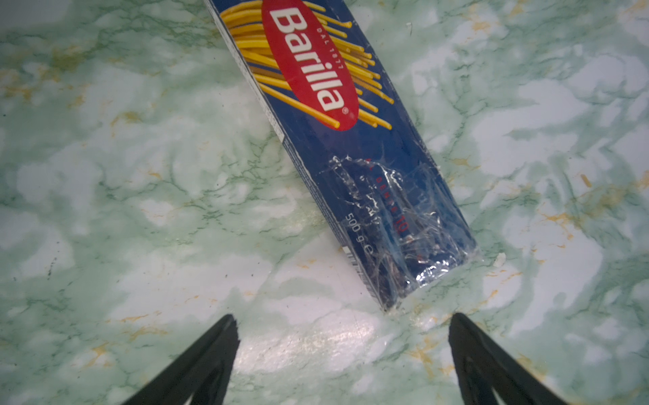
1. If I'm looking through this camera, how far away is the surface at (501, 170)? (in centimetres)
I'd say 16.2 centimetres.
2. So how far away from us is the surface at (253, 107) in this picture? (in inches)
6.3 inches or so.
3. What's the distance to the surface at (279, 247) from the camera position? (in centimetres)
15.7 centimetres, roughly.
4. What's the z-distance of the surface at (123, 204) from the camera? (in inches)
The camera is 6.2 inches from the surface at (123, 204).
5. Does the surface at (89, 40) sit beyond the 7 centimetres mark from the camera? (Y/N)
Y.
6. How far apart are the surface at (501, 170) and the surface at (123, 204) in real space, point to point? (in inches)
roughly 10.5 inches
